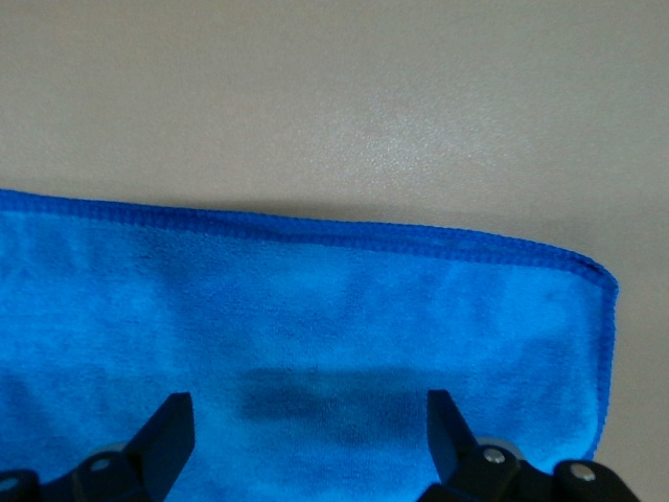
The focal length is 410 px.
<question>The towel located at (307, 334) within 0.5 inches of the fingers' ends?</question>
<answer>No</answer>
